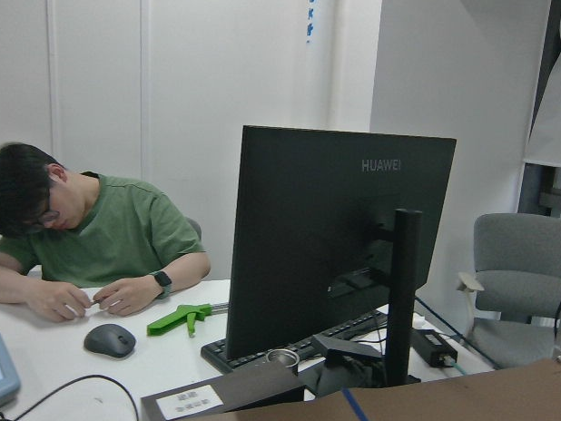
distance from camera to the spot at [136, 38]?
209.9cm, roughly.
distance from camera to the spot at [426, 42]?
185.8cm, roughly.
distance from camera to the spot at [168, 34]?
214.4cm, roughly.
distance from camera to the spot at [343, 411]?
52.5cm, roughly.
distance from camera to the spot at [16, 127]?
201.1cm, roughly.
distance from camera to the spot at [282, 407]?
52.5cm, roughly.
